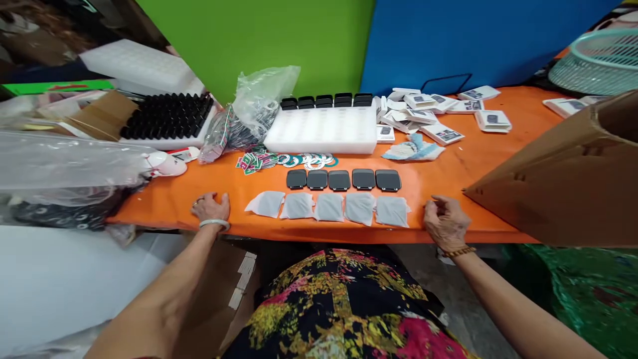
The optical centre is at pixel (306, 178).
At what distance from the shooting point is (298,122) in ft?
1.76

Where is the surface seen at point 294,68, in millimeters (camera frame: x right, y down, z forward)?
(-36, -424, 458)

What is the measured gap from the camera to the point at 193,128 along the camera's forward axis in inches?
23.23

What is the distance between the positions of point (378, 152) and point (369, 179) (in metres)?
0.14

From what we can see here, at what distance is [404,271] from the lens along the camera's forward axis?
36.8 cm

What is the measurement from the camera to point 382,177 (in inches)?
17.00

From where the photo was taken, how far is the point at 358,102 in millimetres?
531

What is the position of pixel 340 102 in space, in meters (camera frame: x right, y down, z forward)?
(0.113, -0.347, 0.541)

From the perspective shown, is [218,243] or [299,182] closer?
[299,182]

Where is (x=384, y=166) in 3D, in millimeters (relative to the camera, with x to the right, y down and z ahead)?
(223, -44, 455)

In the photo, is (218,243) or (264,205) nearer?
(264,205)

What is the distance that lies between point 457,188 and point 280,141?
513mm

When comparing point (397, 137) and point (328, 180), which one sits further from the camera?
point (397, 137)

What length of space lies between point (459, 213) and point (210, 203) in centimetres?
56.2

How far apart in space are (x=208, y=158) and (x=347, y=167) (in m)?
0.48

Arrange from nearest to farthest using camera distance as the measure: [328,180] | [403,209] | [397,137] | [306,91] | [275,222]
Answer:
[403,209], [275,222], [328,180], [397,137], [306,91]

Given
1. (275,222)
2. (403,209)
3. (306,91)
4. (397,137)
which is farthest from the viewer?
(306,91)

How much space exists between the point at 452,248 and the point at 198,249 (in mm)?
490

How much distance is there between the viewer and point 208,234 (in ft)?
1.16

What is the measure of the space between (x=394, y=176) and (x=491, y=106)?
537 mm

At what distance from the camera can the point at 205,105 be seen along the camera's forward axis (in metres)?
0.66

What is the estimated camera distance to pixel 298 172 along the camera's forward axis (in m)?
0.48

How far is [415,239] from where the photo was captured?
395 mm
